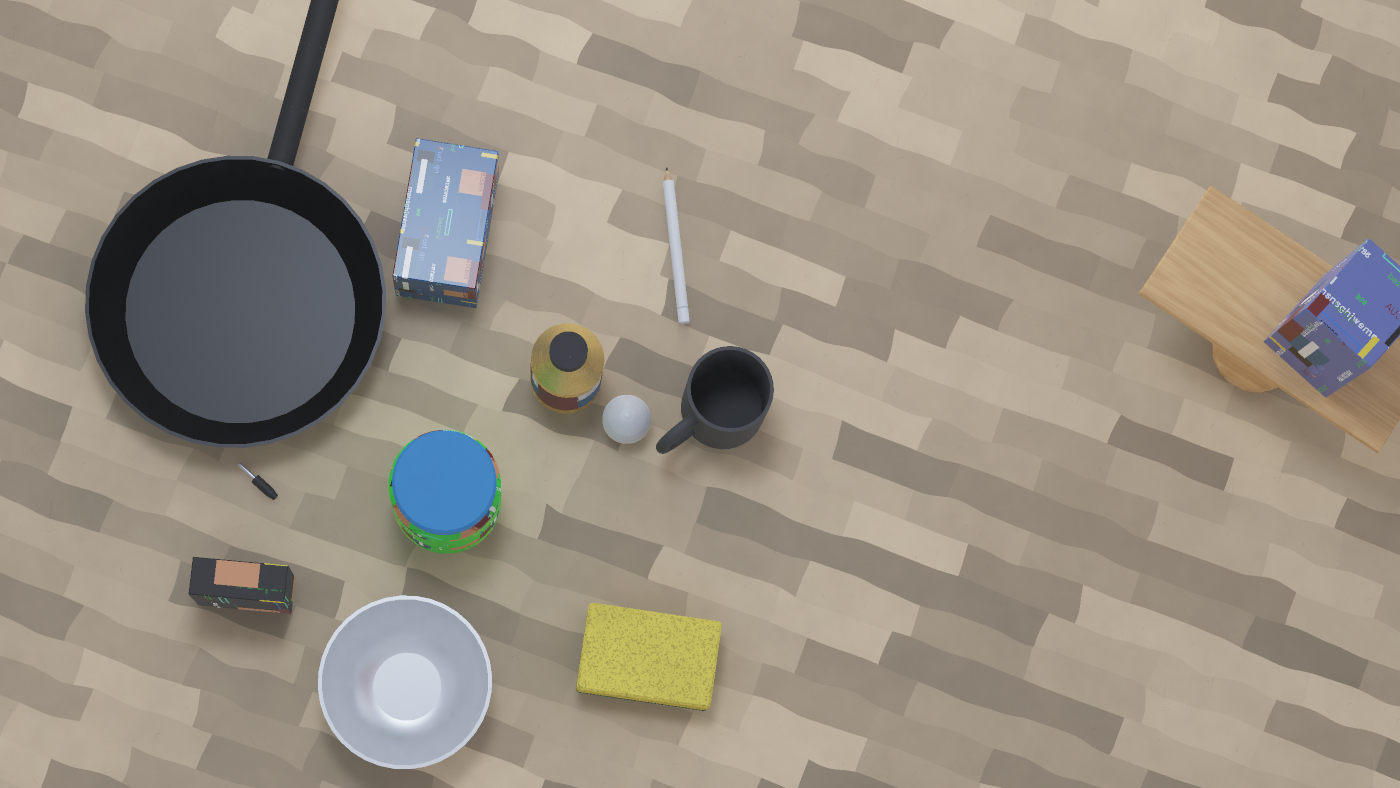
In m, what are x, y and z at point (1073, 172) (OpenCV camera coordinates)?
(0.313, -0.186, 2.519)

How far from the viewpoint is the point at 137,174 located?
246.9cm

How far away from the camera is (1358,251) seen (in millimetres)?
2254

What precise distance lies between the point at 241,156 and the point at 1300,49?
894 millimetres

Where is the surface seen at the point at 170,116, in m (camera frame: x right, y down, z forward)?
(-0.437, -0.229, 2.480)

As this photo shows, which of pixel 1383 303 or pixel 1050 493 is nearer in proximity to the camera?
pixel 1383 303

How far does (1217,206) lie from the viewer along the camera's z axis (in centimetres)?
238.7

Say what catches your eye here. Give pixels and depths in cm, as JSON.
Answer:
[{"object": "box", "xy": [1343, 320], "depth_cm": 224.4}, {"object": "bowl", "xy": [405, 682], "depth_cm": 240.5}]

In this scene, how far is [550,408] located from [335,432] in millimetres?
176

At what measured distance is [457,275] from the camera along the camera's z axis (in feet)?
7.86

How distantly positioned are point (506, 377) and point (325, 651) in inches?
10.75

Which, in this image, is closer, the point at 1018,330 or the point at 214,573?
the point at 214,573

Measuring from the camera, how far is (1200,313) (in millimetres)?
2370

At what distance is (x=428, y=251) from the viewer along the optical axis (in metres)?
2.40

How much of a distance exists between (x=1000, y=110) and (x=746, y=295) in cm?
26.9

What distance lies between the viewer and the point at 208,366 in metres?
2.44

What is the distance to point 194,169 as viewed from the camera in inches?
95.69
